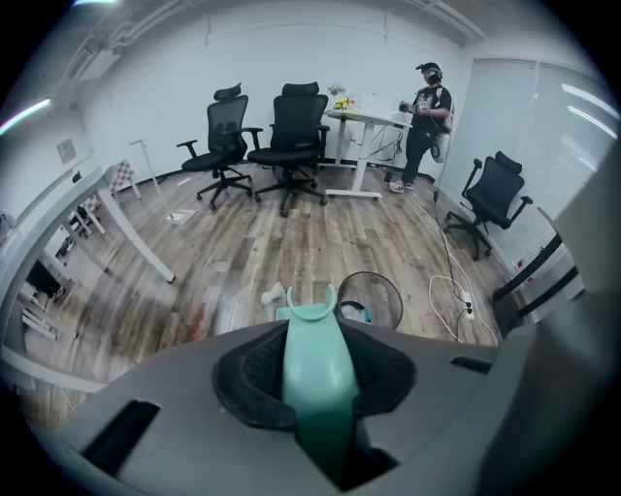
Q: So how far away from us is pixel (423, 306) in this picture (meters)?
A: Estimated at 0.688 m.
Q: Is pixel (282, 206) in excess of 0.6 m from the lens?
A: yes
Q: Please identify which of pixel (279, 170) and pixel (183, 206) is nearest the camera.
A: The nearer one is pixel (183, 206).
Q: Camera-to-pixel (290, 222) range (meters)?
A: 1.112 m, roughly.
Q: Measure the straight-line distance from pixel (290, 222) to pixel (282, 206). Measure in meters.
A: About 0.145 m, straight-line.
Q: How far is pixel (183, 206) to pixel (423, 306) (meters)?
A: Approximately 2.264 m.
